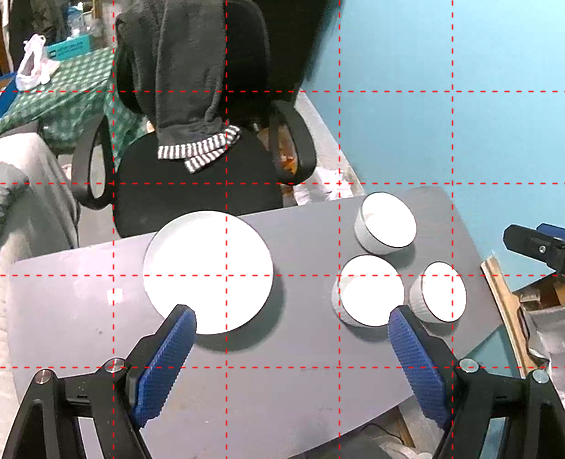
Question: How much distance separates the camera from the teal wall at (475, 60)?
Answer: roughly 424 mm

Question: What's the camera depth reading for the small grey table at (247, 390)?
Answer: roughly 332 mm

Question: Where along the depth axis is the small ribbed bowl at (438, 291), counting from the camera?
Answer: roughly 459 mm

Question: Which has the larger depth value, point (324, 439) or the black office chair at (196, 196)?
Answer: the black office chair at (196, 196)

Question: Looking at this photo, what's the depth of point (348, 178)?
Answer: roughly 998 mm

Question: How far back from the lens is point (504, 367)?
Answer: roughly 481 mm

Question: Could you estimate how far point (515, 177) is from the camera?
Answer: roughly 428 mm

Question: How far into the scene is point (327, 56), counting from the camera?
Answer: roughly 909 mm

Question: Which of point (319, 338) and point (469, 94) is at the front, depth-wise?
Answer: point (319, 338)

